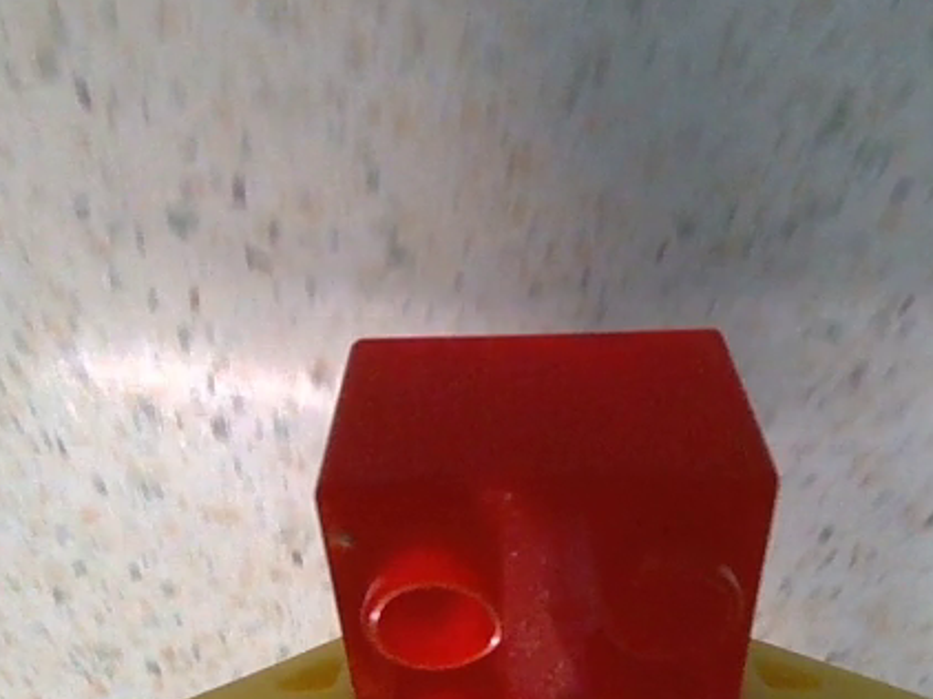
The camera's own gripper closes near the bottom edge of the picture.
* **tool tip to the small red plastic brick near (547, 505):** 4.2 cm
